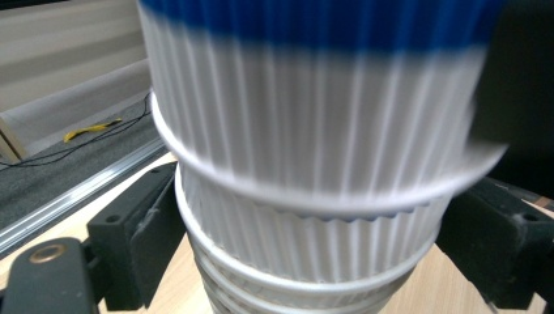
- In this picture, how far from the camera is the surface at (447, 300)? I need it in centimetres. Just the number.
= 32.7
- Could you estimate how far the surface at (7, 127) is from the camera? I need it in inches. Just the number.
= 48.7
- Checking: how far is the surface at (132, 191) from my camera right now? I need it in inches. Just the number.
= 3.0
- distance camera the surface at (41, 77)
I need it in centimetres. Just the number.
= 129.9
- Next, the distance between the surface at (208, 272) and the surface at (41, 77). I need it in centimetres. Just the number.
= 168.4
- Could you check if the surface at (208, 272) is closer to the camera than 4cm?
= No
